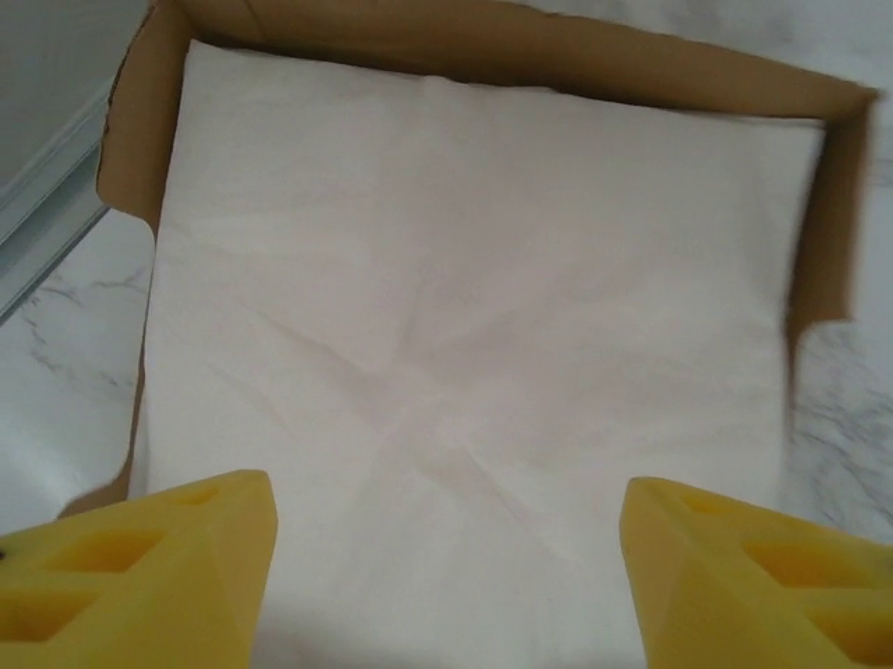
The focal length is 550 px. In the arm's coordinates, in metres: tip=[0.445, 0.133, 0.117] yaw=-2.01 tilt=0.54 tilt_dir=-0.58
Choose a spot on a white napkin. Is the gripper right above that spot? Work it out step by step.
White napkin: pixel (456, 307)
Spot straight below the gripper: (432, 434)
Offset right in the image: about 0.007 m
Offset up in the image: about 0.039 m
Image right, in the arm's axes = (cos(yaw), sin(yaw)) = (cos(-2.01), sin(-2.01)) = (-0.425, -0.905)
Image up, in the arm's axes = (-sin(yaw), cos(yaw)) = (0.905, -0.425)
Move = offset right * image right + offset up * image up = 0.007 * (-0.425, -0.905) + 0.039 * (0.905, -0.425) = (0.032, -0.023) m
Target = tip + move = (0.445, 0.133) + (0.032, -0.023) = (0.477, 0.110) m
Length of the move = sqrt(0.032^2 + (-0.023)^2) = 0.039 m
Lined up (within 0.02 m)? 0.039 >= 0.02, so no
